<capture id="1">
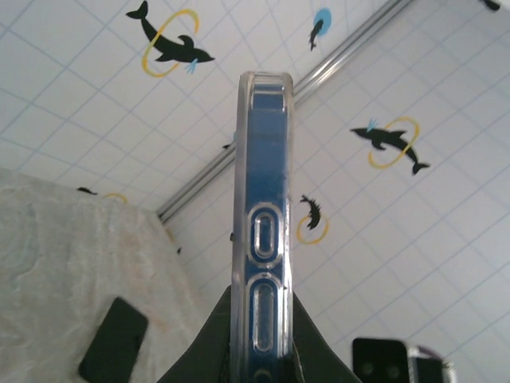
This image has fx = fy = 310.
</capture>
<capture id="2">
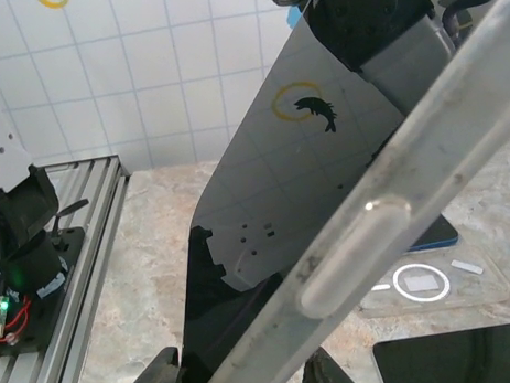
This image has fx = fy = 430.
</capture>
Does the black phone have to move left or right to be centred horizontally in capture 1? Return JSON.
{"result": "right"}
